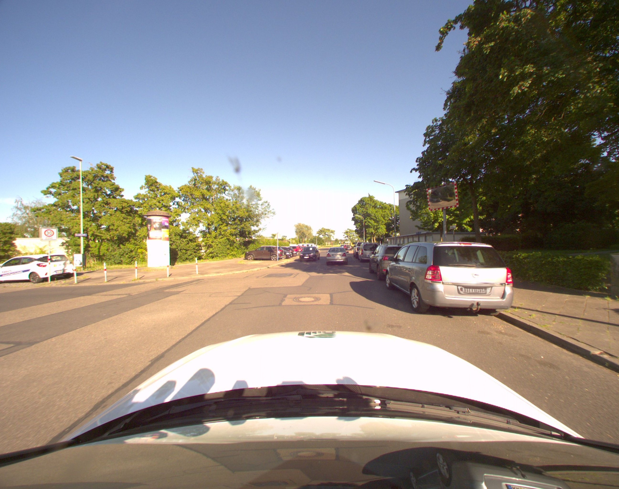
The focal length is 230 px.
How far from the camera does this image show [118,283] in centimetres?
1143

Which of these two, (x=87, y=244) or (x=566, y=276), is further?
(x=87, y=244)

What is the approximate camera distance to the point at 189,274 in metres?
13.3

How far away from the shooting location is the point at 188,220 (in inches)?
959

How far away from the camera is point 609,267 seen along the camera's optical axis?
225 inches

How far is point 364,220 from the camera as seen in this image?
60951 millimetres

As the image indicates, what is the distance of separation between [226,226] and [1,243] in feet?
59.9

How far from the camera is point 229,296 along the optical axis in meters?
7.45

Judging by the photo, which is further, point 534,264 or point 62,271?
point 62,271

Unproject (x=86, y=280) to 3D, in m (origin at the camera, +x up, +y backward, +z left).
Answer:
(-2.00, -12.52, 12.27)

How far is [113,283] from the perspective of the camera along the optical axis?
11370mm

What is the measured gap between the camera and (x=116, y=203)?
2089cm

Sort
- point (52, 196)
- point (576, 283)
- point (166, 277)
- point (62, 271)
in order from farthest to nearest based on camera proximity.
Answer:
1. point (52, 196)
2. point (62, 271)
3. point (166, 277)
4. point (576, 283)

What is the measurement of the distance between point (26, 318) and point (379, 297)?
8792 mm

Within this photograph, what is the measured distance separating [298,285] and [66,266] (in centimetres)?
1463

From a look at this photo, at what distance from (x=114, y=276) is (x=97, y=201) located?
33.1 feet

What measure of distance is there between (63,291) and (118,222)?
13.0 meters

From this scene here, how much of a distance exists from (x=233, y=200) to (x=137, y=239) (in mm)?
14161

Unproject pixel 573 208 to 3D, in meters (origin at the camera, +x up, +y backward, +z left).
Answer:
(4.43, -30.14, -33.86)

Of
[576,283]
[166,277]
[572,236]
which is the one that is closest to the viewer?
[576,283]

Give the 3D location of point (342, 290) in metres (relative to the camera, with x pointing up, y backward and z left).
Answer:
(-1.55, -7.66, -0.95)

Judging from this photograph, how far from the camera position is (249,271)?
1532cm

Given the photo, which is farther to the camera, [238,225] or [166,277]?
[238,225]
